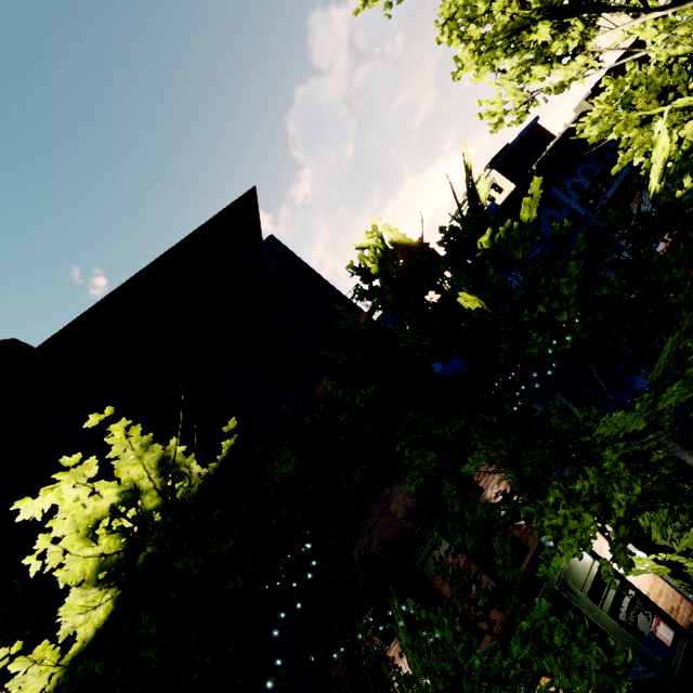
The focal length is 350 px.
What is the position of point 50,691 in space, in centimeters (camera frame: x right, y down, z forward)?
(-209, 243, 244)

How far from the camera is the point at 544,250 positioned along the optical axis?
30.3 ft

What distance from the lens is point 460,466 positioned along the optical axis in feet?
16.7

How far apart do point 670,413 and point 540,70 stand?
12.4m

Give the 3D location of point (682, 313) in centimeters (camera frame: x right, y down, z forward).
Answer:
(444, -44, 458)

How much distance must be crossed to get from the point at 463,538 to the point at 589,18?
1157cm

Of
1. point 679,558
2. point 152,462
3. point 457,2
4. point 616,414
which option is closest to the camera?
point 152,462

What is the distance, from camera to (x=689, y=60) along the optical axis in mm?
8664

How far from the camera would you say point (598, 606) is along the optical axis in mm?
7125

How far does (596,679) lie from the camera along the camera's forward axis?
10.3ft

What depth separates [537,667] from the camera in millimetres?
3623

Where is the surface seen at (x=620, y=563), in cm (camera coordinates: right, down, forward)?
(298, 235, 376)

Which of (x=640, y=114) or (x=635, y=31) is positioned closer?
(x=640, y=114)

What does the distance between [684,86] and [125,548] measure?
43.9ft

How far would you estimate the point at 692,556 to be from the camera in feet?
26.0

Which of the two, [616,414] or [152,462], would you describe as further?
[616,414]

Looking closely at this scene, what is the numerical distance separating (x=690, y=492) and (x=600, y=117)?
10.5 m

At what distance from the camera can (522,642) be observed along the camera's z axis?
7.07ft

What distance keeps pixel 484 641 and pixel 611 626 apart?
2742mm

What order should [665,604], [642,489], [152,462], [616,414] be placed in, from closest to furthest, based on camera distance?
[152,462] → [616,414] → [642,489] → [665,604]

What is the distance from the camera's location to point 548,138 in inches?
1959

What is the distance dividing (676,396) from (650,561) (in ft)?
13.2

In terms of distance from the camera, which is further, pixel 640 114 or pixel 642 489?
pixel 640 114
